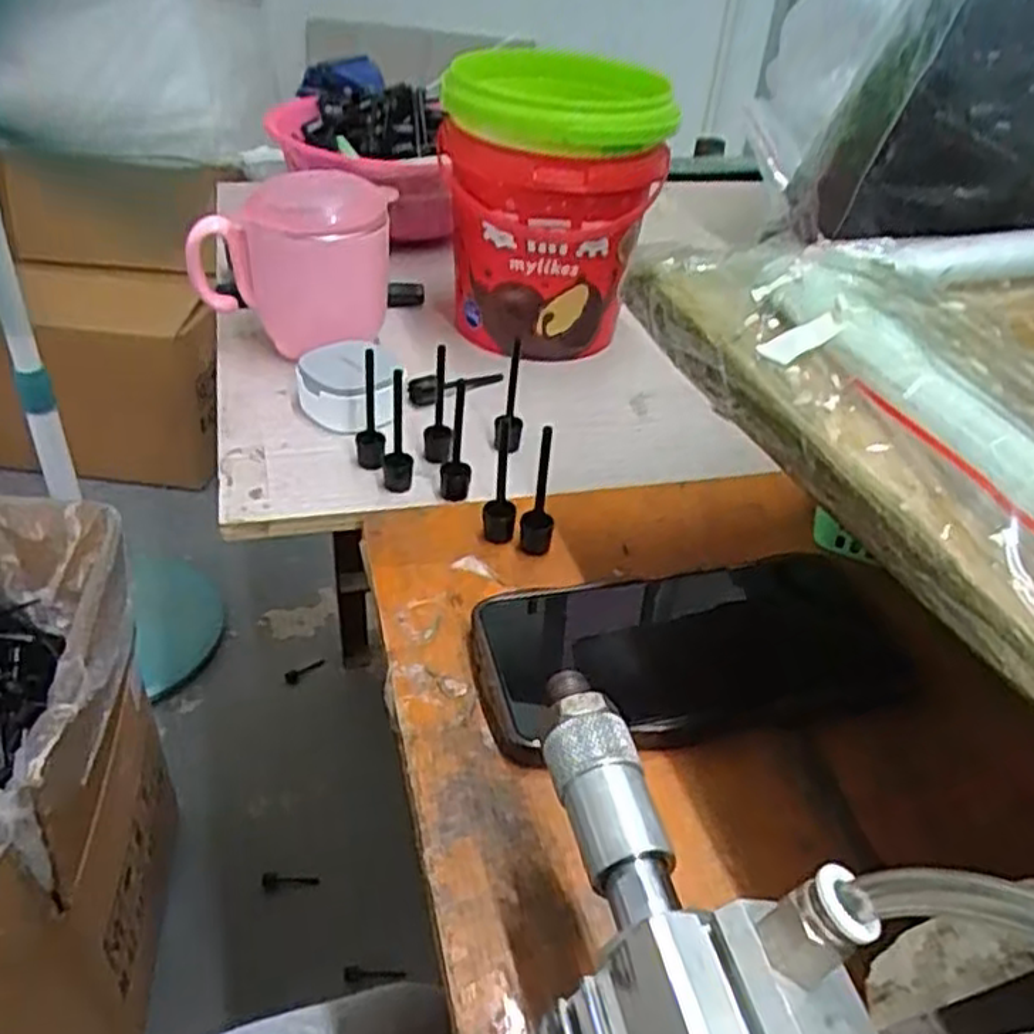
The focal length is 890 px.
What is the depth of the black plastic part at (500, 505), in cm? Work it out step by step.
Edge pixels: (500, 418), (500, 544)
True size ≈ 5.6 cm
Size in pixels = 544 - 418 = 126 px
Depth = focal length * true size / size in pixels = 890 * 5.6 / 126 = 39.6 cm
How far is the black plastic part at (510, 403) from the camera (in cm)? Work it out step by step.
Edge pixels: (514, 340), (514, 452)
True size ≈ 5.9 cm
Size in pixels = 452 - 340 = 112 px
Depth = focal length * true size / size in pixels = 890 * 5.9 / 112 = 46.9 cm
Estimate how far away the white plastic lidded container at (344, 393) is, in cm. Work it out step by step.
Edge pixels: (296, 366), (401, 366)
True size ≈ 5.8 cm
Size in pixels = 401 - 296 = 105 px
Depth = focal length * true size / size in pixels = 890 * 5.8 / 105 = 49.2 cm
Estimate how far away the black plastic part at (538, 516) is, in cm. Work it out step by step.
Edge pixels: (543, 427), (543, 555)
True size ≈ 5.6 cm
Size in pixels = 555 - 427 = 128 px
Depth = focal length * true size / size in pixels = 890 * 5.6 / 128 = 38.9 cm
